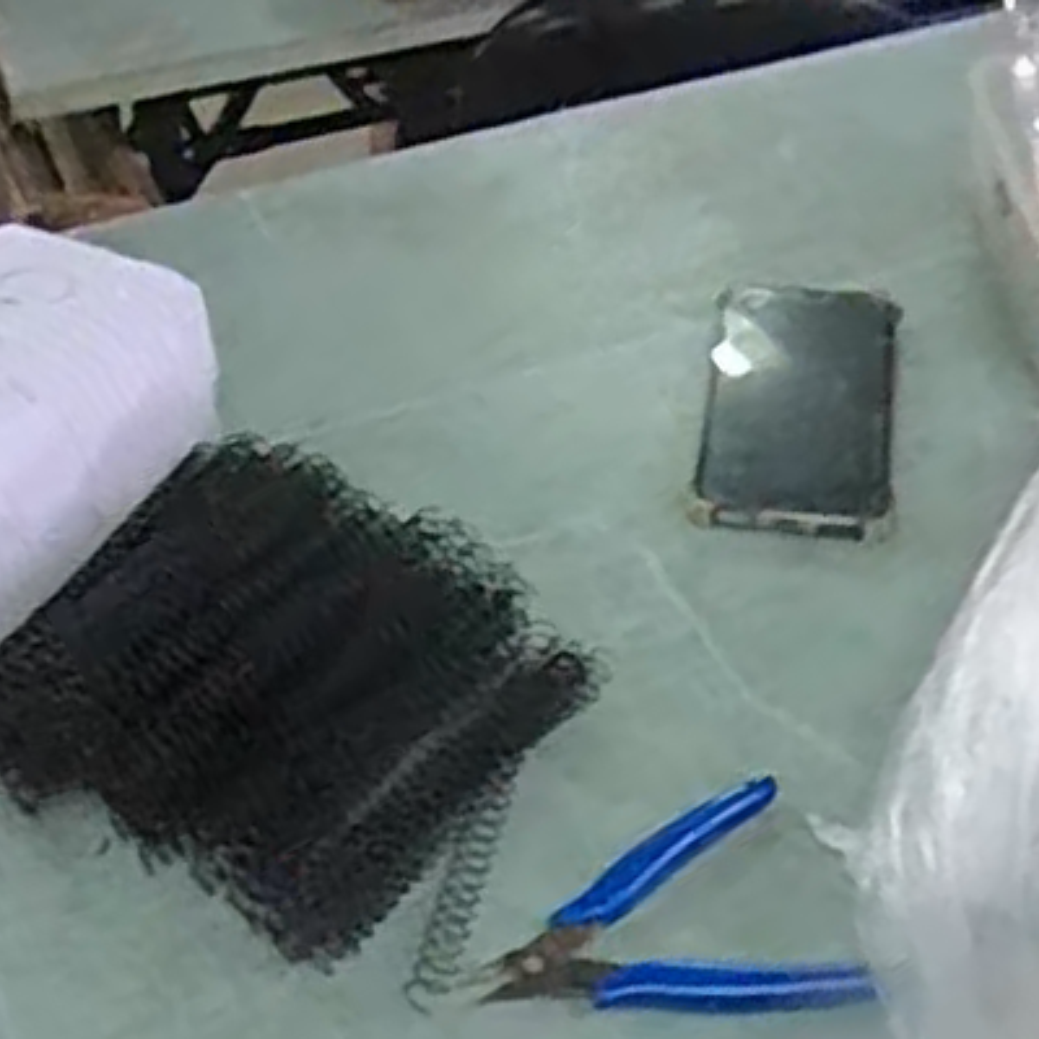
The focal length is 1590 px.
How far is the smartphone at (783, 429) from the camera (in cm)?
68.0
